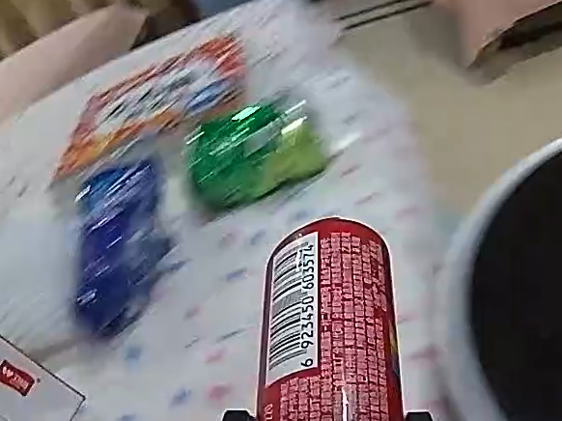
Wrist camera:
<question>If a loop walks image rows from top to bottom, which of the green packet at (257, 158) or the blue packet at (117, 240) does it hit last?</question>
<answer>the blue packet</answer>
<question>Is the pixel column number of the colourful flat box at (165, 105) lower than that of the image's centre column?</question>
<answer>yes</answer>
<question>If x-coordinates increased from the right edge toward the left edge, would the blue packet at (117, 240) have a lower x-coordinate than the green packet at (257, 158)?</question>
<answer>no</answer>
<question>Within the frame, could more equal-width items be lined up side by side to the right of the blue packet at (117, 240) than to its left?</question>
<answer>yes</answer>
